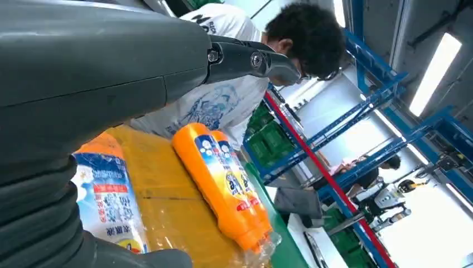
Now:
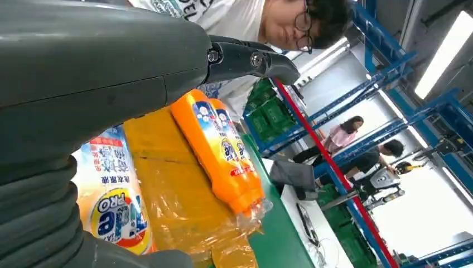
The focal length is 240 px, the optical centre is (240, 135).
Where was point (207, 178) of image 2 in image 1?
[212, 214]
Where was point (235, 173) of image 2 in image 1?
[242, 207]
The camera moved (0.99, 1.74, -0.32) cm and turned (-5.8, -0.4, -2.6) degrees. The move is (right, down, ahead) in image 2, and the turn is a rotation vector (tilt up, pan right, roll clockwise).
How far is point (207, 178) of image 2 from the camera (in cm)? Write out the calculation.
In image 1: (212, 214)
Lens distortion: small
Without the rotation = (212, 214) rotated by (5.8, 0.4, 2.6) degrees = (212, 187)
Disparity in y = 187 - 178 = 9 px, too small to triangulate
Depth by eye ≈ 50.5 cm
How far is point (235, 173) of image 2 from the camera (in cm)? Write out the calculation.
In image 1: (242, 207)
Lens distortion: small
Without the rotation = (242, 207) rotated by (5.8, 0.4, 2.6) degrees = (241, 181)
Disparity in y = 181 - 173 = 8 px, too small to triangulate
Depth by eye ≈ 49.7 cm
